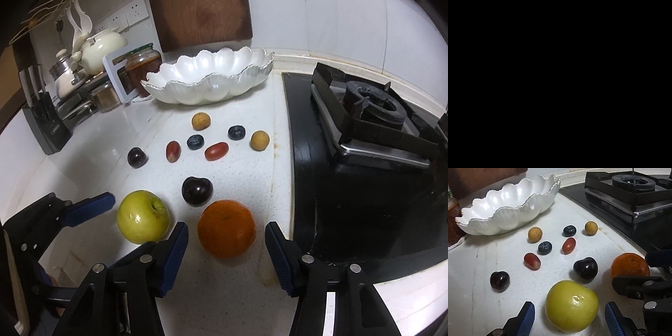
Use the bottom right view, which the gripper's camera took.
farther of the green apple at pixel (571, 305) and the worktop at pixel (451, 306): the worktop
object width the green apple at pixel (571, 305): 5 centimeters
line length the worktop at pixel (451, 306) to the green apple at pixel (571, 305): 21 centimeters
